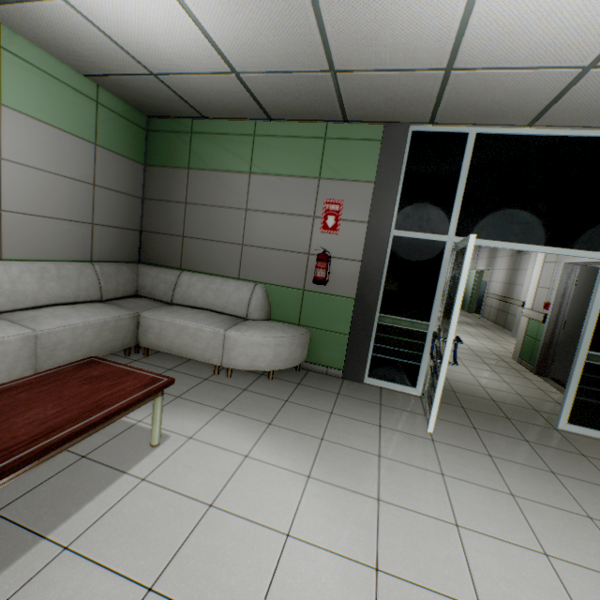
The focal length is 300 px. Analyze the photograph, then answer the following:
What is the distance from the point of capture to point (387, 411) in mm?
3369

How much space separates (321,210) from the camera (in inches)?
157

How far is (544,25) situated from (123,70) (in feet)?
12.6

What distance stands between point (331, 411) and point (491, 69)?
11.2ft

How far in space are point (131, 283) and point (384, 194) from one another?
3770 millimetres

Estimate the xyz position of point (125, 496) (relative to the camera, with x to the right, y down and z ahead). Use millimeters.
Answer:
(-1060, 1191, 1819)

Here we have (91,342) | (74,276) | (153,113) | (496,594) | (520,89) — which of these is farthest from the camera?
(153,113)

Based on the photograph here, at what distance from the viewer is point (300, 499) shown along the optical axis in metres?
1.98

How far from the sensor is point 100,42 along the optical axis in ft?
9.32

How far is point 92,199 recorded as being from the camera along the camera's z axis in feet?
12.8

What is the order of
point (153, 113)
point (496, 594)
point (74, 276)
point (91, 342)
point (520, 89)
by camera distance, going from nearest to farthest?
point (496, 594) < point (520, 89) < point (91, 342) < point (74, 276) < point (153, 113)

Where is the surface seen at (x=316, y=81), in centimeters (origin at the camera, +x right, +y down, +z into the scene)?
(16, -217, 297)

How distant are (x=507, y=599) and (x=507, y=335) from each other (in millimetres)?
9744

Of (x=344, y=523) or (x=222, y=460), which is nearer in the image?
(x=344, y=523)

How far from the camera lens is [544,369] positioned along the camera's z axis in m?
5.53

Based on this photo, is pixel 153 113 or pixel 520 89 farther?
pixel 153 113

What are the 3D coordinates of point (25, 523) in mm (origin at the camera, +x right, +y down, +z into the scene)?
(-1440, 1174, 1575)

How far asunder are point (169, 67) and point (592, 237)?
4864 millimetres

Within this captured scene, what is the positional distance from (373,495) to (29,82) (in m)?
4.95

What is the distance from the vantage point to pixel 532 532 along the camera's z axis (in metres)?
1.98

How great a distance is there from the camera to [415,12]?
2.03 meters

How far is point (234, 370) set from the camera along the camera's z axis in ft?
12.7

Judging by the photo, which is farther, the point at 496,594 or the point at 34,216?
the point at 34,216
